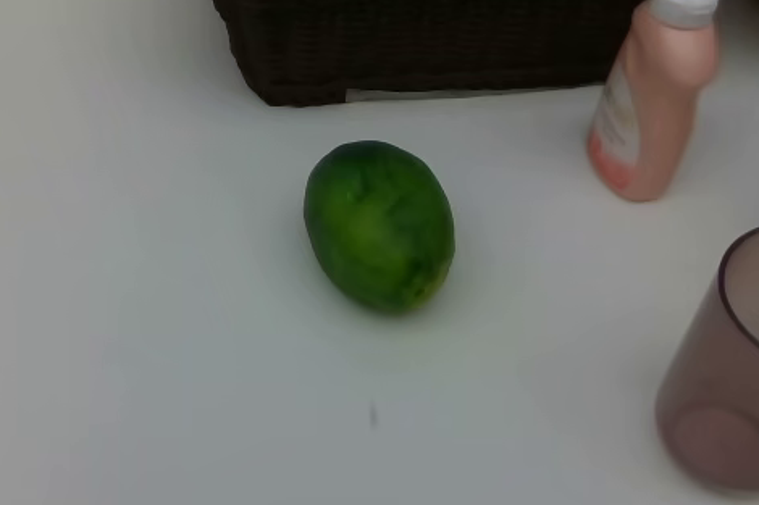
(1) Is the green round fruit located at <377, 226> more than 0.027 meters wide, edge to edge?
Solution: yes
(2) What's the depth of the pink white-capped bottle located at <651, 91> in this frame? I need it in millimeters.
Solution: 442 millimeters
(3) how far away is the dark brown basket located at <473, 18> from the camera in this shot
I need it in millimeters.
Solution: 487 millimeters
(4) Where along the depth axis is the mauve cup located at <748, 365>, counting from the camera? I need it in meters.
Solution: 0.33 meters
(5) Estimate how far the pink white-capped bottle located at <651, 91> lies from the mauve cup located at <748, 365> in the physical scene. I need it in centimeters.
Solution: 16 centimeters
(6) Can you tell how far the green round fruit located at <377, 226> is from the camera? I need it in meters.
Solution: 0.42 meters
